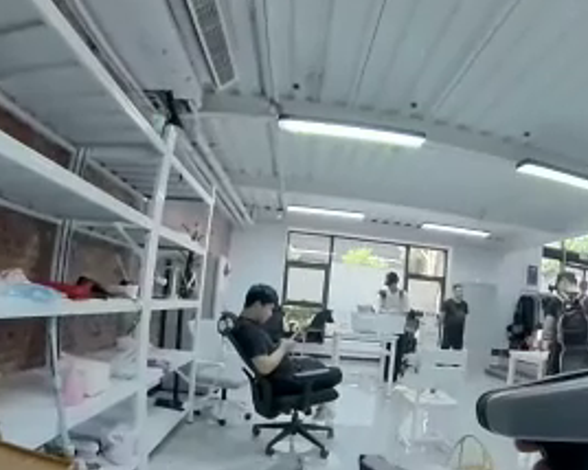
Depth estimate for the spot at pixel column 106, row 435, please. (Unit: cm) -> 141.8 centimeters.
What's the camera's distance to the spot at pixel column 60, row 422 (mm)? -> 923 millimeters.
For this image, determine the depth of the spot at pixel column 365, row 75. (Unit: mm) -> 2517 millimeters.
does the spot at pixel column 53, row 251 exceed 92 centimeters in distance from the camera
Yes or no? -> Yes.
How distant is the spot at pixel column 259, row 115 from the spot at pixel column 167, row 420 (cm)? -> 264.1 centimeters.
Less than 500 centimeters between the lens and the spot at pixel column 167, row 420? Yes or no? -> Yes.
